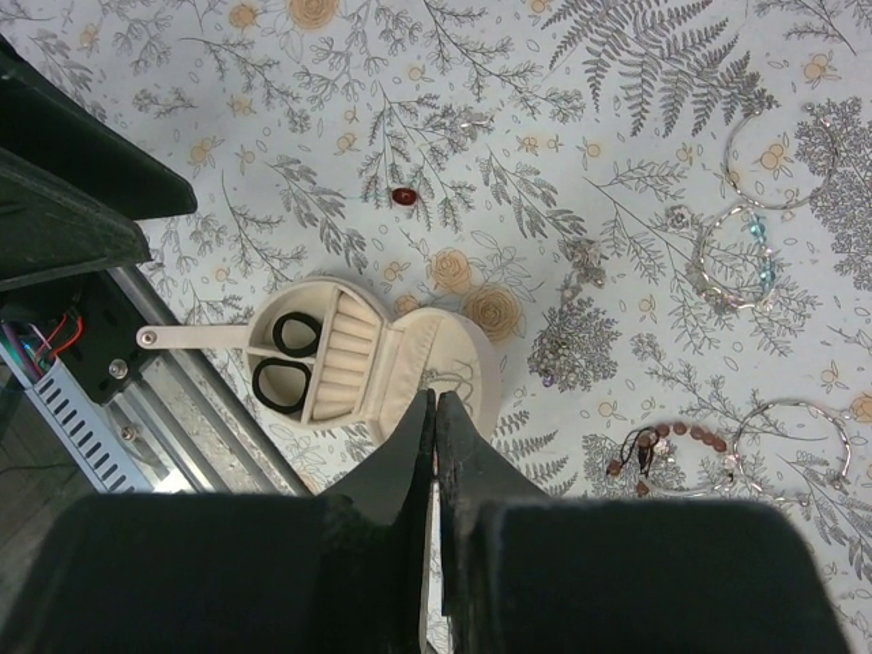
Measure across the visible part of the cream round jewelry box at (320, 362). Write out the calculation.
Actual size ≈ 9.8 cm
Edges: (307, 428), (337, 279)
Size in pixels = sqrt((337 - 307)^2 + (428 - 279)^2) = 152 px
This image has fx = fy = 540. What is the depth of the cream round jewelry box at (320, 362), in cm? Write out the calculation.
Depth = focal length * actual size / size in pixels = 540 * 9.8 / 152 = 34.8 cm
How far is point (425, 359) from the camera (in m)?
0.329
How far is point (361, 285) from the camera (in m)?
0.378
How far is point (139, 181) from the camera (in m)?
0.203
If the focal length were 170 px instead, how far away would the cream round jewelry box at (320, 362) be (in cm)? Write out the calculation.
Depth = focal length * actual size / size in pixels = 170 * 9.8 / 152 = 11.0 cm
